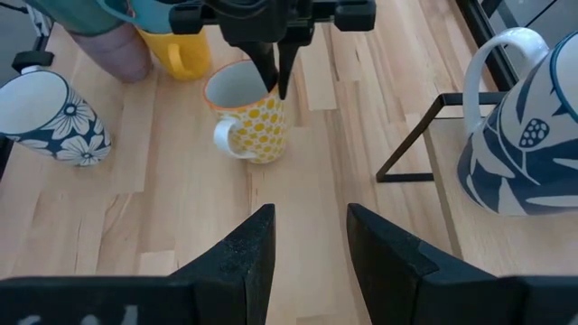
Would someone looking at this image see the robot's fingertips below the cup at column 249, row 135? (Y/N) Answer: Y.
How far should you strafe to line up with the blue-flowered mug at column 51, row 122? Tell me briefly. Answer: Just about 26.0 centimetres to the left.
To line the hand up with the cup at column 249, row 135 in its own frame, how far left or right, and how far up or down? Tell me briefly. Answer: It's 5.0 centimetres to the left and 2.9 centimetres down.
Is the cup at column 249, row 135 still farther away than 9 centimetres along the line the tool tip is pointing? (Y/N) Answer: Y
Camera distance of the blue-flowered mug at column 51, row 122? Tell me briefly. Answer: Depth: 30.8 centimetres.
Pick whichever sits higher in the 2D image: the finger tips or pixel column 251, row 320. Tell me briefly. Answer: In the 2D image, the finger tips appear higher than pixel column 251, row 320.
